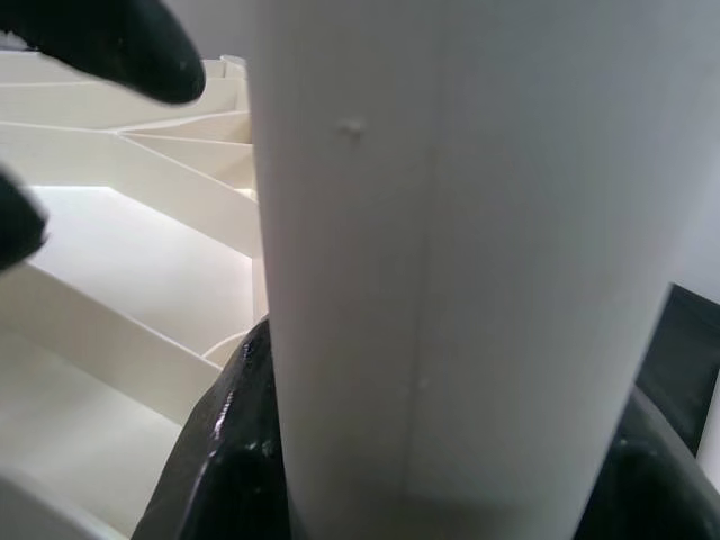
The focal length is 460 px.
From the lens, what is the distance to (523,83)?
0.043 meters

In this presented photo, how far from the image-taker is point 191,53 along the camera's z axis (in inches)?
5.14

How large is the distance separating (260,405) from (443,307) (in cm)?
2.8

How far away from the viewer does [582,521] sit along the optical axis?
0.059 metres

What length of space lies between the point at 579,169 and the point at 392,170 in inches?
0.74

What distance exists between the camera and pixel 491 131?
44 mm

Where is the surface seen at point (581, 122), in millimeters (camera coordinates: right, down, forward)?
(21, -14, 44)

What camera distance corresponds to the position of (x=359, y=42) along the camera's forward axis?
0.142ft

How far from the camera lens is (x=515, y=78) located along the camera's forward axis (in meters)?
0.042

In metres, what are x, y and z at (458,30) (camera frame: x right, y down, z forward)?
(0.009, -0.021, 0.041)

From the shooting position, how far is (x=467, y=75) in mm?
43

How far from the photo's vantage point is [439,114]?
0.144 feet

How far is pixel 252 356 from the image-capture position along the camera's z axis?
0.065m

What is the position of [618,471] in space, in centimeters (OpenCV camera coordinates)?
(3.3, 2.7, 5.9)

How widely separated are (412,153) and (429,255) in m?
0.011
